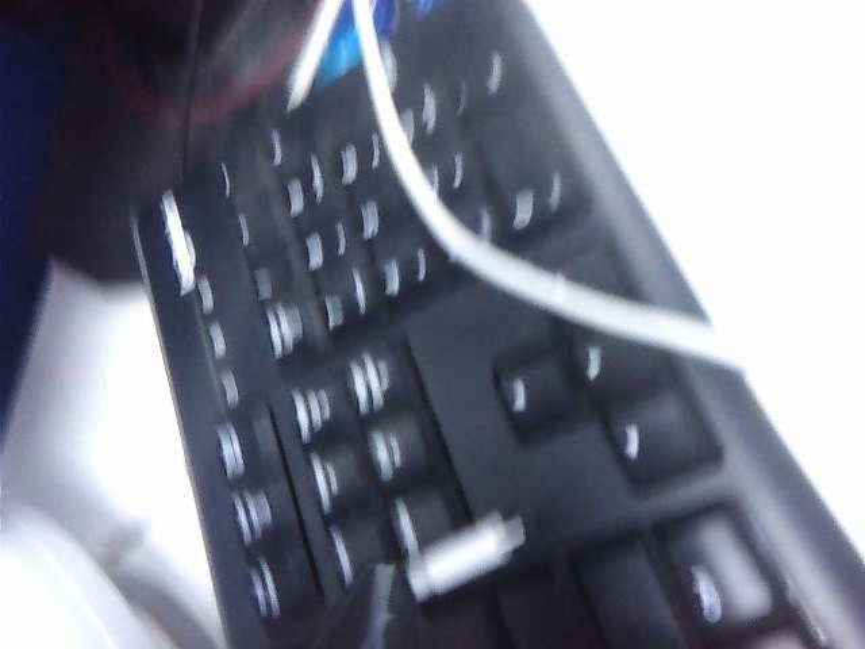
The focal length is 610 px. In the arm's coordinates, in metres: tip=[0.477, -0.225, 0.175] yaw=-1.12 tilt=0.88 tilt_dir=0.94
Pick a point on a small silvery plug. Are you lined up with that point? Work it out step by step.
Small silvery plug: pixel (465, 553)
Where the gripper would land if it went straight down: (515, 545)
Gap right in the picture ≈ -0.011 m
Gap up in the picture ≈ -0.002 m
Picture right, in the arm's axes = (cos(yaw), sin(yaw)) = (cos(-1.12), sin(-1.12)) = (0.436, -0.900)
Picture up, in the arm's axes = (-sin(yaw), cos(yaw)) = (0.900, 0.436)
Move = gap right · picture right + gap up · picture up = -0.011 · (0.436, -0.900) + (-0.002) · (0.900, 0.436) = (-0.007, 0.009) m
Goal = tip + move = (0.477, -0.225) + (-0.007, 0.009) = (0.470, -0.216) m
Distance to move = √((-0.007)² + 0.009²) = 0.011 m
Lined up (within 0.02 m)? 0.011 < 0.02, so yes
